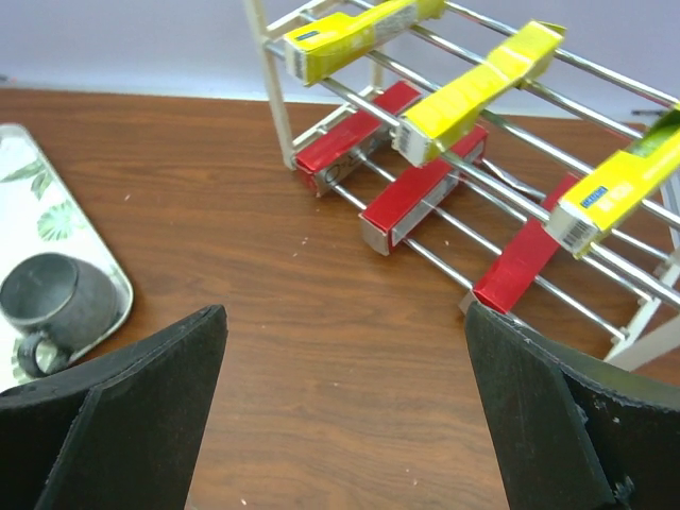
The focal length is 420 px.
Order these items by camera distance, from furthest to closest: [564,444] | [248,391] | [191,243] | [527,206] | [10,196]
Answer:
[10,196], [191,243], [248,391], [527,206], [564,444]

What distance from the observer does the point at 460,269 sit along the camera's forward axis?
49.7cm

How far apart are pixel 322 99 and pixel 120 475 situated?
64.9cm

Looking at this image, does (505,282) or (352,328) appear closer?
(505,282)

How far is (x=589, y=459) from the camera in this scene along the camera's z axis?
2.91 inches

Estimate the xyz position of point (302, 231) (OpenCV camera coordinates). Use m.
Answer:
(-0.060, -0.039, 0.540)

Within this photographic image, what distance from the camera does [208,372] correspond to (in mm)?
131

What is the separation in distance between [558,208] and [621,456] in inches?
8.96

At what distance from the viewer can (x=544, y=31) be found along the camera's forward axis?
0.336m

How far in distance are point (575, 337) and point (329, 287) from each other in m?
0.277

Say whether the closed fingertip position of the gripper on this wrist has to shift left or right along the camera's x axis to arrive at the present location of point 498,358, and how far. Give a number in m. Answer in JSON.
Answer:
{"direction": "right", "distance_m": 0.044}

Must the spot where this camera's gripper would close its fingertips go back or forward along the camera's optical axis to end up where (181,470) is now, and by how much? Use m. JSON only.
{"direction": "back", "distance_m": 0.040}

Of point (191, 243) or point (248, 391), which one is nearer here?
point (248, 391)

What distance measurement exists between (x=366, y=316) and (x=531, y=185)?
0.932 ft

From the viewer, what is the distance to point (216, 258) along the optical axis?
52.9cm

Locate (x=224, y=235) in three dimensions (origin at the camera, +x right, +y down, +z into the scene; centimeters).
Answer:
(-16.1, -3.4, 54.4)

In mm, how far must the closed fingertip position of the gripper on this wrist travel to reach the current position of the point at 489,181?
215

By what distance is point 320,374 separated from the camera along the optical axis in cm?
45.0

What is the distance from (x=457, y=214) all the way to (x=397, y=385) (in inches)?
9.05

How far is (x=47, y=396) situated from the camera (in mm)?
67

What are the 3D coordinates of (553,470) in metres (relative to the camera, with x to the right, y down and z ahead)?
(0.043, 0.044, 0.087)

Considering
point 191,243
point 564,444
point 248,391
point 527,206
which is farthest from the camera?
point 191,243

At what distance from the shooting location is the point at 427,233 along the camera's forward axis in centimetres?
52.4

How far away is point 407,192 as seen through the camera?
1.520 ft

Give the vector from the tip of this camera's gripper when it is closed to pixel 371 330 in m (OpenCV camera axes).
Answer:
(0.027, 0.060, 0.320)

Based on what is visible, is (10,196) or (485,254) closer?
(485,254)

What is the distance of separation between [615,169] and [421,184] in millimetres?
221
